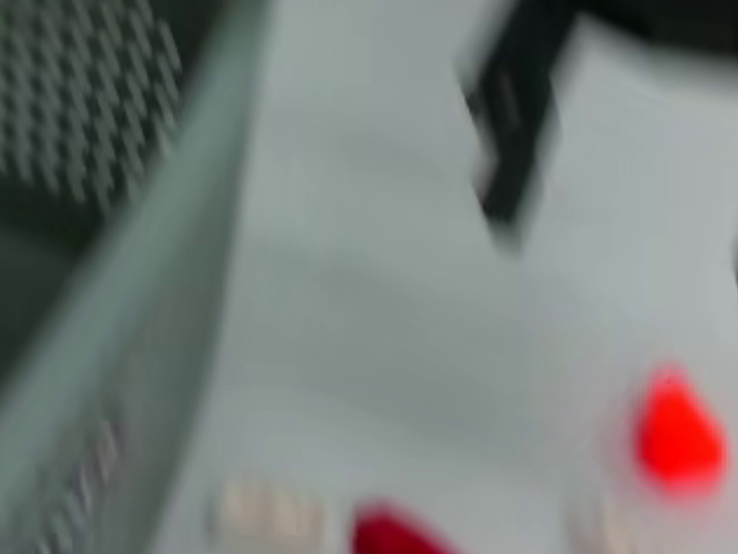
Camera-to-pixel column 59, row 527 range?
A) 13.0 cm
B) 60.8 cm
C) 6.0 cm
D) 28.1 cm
D)
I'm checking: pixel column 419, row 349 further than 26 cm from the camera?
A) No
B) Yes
B)
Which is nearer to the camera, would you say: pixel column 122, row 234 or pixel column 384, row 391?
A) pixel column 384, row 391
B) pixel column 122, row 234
B)
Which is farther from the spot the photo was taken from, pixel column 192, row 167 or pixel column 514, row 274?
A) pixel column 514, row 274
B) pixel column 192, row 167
A)
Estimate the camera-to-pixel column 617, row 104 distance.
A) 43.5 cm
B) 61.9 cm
B)
